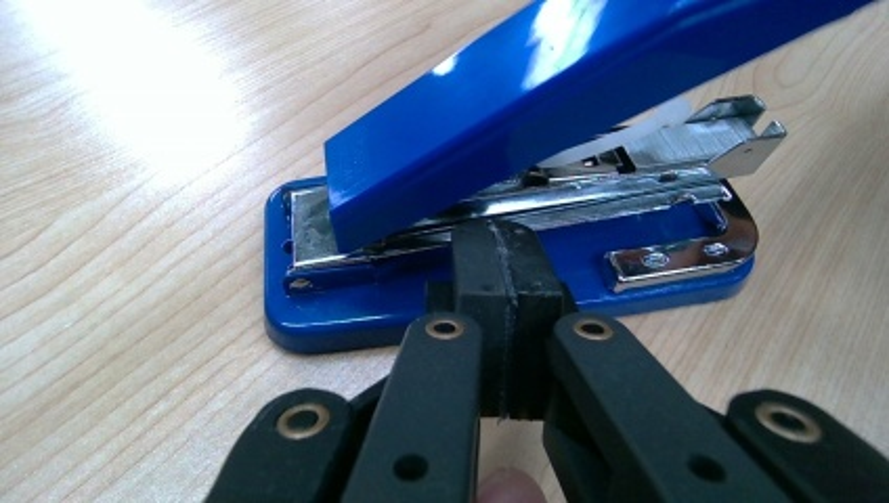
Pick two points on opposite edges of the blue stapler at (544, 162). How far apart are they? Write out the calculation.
Physical size: about 13.0 cm
Opposite edges: (271, 198), (783, 131)
Size in the image = sqrt((783 - 271)^2 + (198 - 131)^2) = 516 px
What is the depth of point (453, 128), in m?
0.085
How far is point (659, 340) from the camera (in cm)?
12.0
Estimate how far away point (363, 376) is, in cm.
10.9
